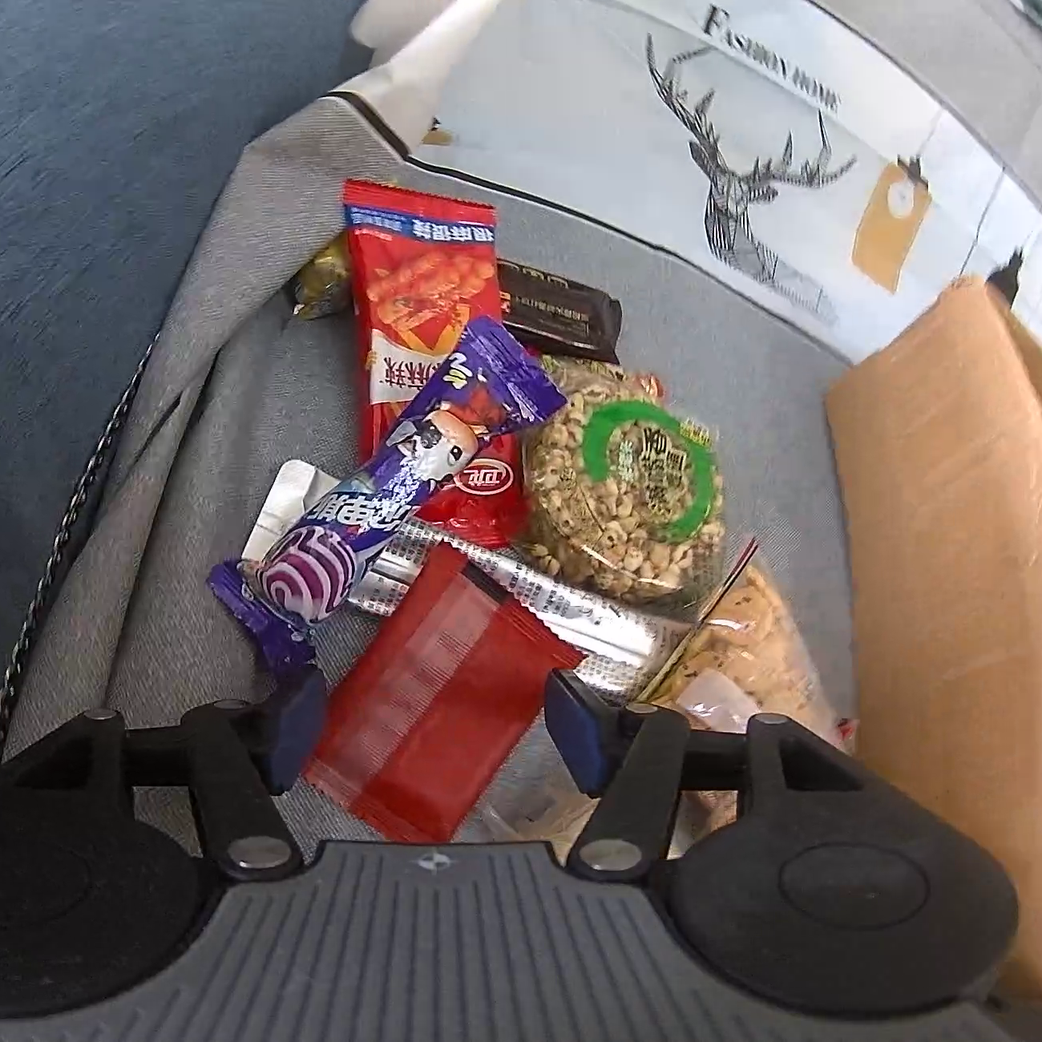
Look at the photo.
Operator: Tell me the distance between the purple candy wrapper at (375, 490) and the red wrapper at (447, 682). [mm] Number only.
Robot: 58
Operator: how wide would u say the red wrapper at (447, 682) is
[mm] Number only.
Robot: 52
